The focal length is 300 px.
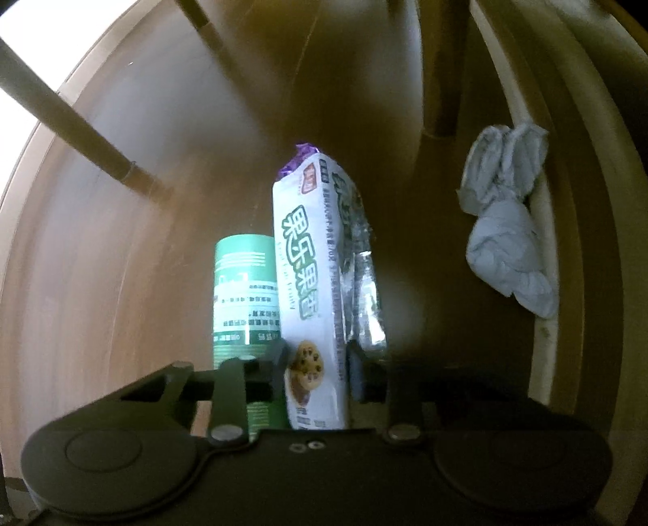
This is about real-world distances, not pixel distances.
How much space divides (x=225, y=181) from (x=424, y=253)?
0.169 metres

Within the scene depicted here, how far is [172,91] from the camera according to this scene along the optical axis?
0.997 feet

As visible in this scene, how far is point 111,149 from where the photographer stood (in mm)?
253

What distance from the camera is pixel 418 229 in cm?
18.6

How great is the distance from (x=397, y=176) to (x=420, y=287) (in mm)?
80

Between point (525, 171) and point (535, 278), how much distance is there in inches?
2.61

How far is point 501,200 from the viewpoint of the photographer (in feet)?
0.484

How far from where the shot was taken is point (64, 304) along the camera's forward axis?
0.264 m

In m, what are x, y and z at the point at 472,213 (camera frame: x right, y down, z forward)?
(0.092, -0.038, 0.162)

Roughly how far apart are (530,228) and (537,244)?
0.011 m

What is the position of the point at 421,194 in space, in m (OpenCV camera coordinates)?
(0.069, -0.056, 0.192)

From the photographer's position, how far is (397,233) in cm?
18.9

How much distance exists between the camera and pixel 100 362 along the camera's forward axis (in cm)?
22.8

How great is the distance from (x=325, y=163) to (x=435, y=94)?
9.4cm

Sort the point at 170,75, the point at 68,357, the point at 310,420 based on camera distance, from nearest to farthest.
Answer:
the point at 310,420 → the point at 68,357 → the point at 170,75

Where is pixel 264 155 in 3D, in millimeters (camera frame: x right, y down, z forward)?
(-46, -100, 233)

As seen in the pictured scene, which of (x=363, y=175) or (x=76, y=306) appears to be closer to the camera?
(x=363, y=175)

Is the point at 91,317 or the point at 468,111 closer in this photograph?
the point at 468,111

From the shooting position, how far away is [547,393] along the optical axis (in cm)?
13.3

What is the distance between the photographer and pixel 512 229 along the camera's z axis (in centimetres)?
14.1

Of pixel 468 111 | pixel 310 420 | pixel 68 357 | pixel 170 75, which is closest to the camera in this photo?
pixel 310 420

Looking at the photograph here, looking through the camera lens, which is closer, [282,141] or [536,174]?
[536,174]
